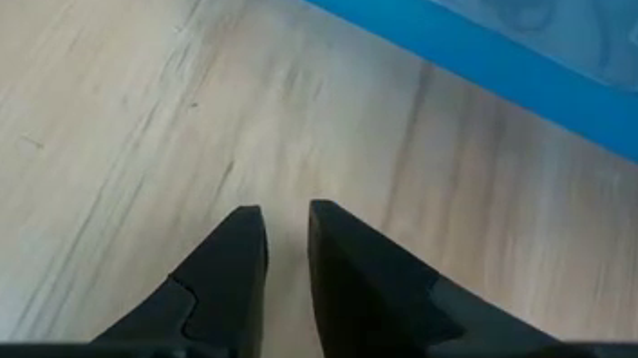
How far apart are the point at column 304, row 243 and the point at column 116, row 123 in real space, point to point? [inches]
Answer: 1.7 in
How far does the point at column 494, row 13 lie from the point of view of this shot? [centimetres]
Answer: 15.1 cm
